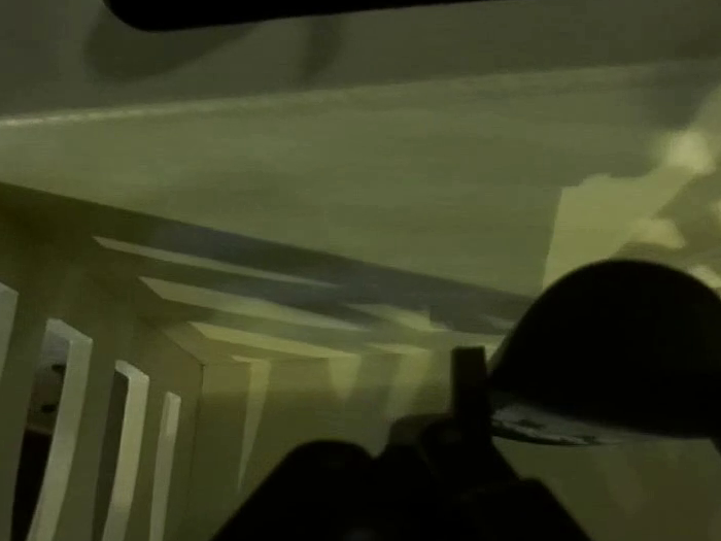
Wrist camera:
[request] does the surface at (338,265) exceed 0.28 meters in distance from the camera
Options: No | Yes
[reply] Yes
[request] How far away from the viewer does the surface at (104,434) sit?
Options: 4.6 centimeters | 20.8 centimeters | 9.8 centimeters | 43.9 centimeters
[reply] 43.9 centimeters
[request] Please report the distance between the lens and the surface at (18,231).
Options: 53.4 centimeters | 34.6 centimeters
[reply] 34.6 centimeters
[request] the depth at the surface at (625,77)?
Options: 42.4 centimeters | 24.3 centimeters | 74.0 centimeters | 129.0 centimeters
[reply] 24.3 centimeters
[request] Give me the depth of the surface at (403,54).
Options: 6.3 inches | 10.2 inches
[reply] 10.2 inches
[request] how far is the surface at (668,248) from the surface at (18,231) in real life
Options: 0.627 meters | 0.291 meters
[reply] 0.291 meters
